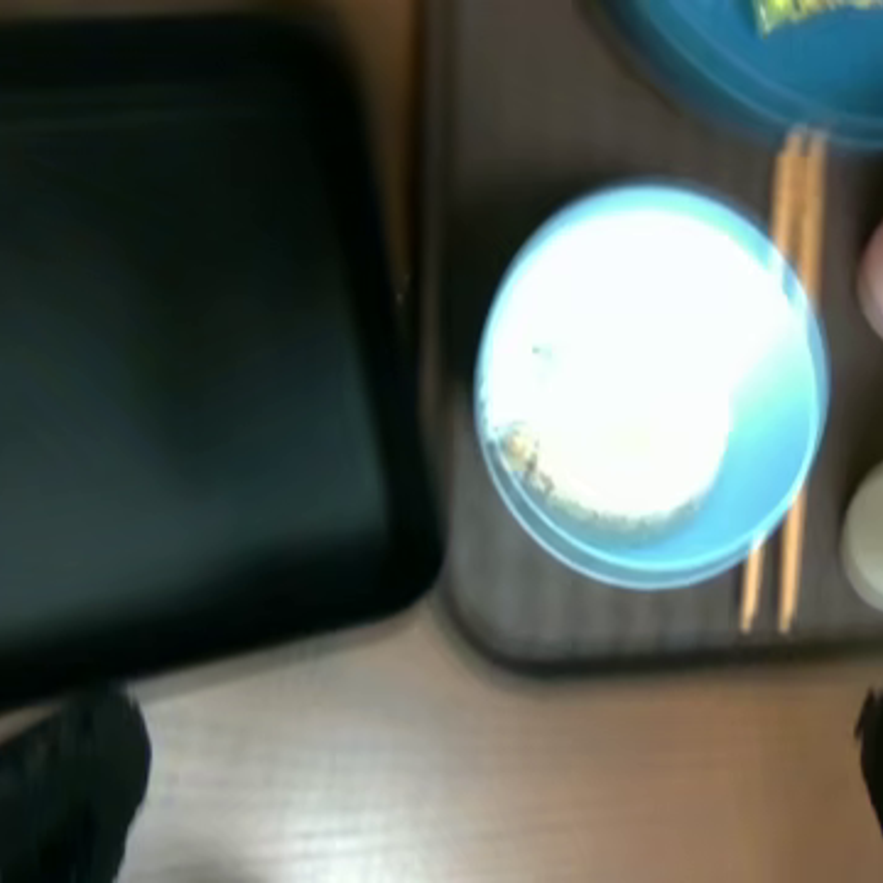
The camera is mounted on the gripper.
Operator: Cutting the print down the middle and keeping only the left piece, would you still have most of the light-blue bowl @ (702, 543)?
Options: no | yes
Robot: no
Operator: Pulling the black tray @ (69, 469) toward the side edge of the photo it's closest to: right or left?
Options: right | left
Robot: left
